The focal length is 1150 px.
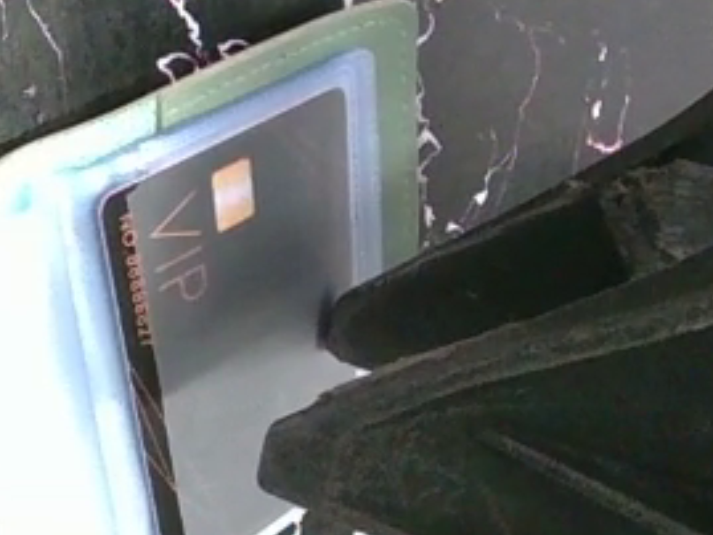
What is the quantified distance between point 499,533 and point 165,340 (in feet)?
0.208

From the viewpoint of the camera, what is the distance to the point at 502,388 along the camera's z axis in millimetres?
161

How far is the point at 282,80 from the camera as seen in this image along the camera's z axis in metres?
0.200

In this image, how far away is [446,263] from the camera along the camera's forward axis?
0.210 meters

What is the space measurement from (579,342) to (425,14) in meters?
0.100

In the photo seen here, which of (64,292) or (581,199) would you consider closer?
(64,292)

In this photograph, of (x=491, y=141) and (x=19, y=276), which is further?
(x=491, y=141)

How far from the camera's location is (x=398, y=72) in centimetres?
22.0

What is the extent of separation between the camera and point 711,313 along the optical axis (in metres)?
0.143

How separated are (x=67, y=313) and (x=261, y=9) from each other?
62 millimetres

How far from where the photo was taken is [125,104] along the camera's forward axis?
0.601 ft

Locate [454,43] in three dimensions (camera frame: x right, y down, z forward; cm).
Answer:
(1.9, -4.4, 24.2)

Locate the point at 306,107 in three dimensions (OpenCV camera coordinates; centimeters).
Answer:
(-0.9, -2.7, 20.3)

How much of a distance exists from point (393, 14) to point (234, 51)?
0.033 metres

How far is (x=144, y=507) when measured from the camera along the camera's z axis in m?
0.202

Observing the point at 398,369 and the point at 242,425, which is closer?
the point at 398,369

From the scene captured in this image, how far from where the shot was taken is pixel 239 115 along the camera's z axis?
0.631 ft

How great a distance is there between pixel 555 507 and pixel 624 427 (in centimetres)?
1.6

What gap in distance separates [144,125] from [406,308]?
61mm

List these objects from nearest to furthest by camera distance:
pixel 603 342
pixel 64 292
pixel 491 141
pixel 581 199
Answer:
1. pixel 603 342
2. pixel 64 292
3. pixel 581 199
4. pixel 491 141

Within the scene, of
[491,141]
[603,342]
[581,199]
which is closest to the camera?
[603,342]

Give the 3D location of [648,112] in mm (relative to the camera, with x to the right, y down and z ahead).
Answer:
(72, -38, 312)

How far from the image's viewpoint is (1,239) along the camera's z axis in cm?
16.5
